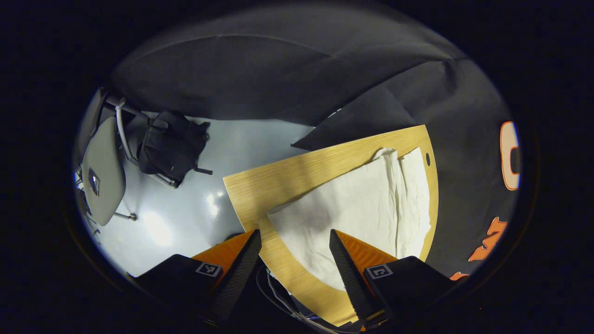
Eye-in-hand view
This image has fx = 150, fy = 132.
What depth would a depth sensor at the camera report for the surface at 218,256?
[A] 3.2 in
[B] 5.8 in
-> A
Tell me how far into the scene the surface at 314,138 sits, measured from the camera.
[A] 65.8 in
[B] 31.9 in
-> B
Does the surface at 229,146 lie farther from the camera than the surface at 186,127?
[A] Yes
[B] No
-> A
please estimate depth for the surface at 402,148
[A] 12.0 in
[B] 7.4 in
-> A
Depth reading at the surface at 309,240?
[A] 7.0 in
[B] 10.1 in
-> A
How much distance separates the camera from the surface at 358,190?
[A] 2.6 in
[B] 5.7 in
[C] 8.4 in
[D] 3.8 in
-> C
